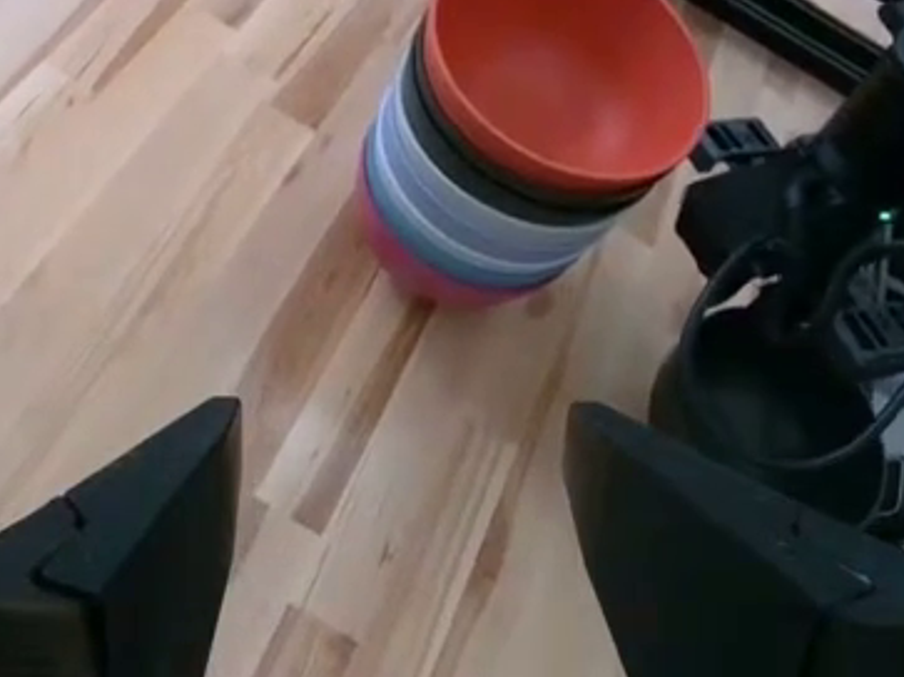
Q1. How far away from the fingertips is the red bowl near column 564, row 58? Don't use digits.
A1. forty centimetres

